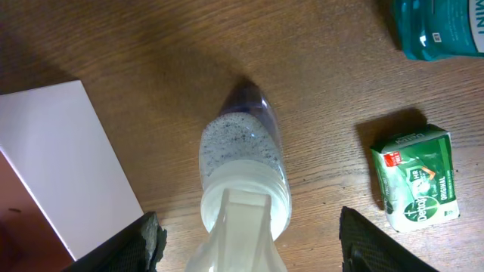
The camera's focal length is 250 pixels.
(1) Suppose the teal packet near (443,27) is pushed on its left side, camera view. Does it slide toward the pump bottle near (242,151)? Return JSON.
Solution: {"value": "no"}
(2) Which side should I shove the container near (61,158) from, left or right, so it slides out of the frame across the more distant side edge? Return JSON.
Solution: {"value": "left"}
(3) If a box is put right beside the teal packet near (443,27) on its right-hand side in the picture, is it horizontally closer to the pump bottle near (242,151) than the teal packet near (443,27) is? Return JSON.
Solution: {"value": "no"}
